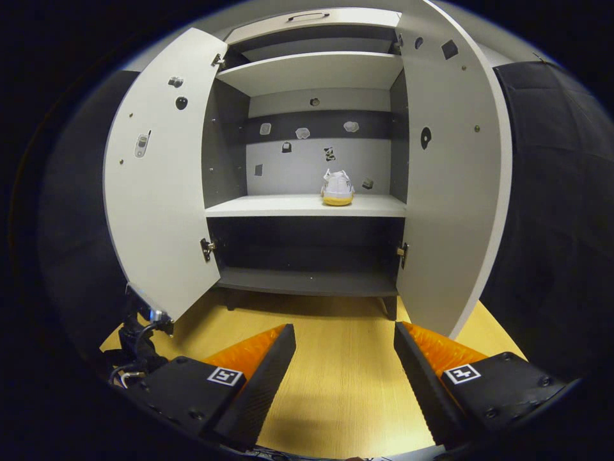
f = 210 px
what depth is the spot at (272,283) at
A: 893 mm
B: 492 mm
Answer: B
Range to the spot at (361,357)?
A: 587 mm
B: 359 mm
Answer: B
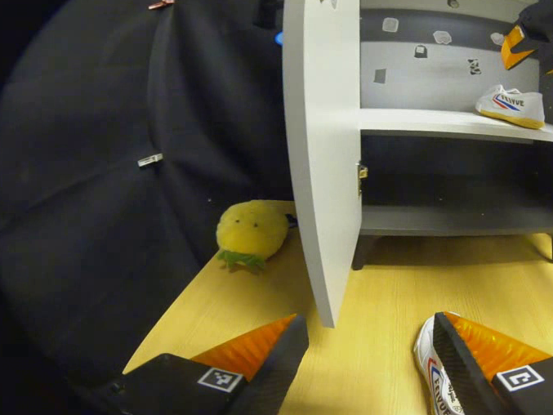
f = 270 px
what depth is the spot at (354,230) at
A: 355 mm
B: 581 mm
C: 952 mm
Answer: A
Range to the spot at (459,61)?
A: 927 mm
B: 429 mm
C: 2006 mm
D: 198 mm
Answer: B
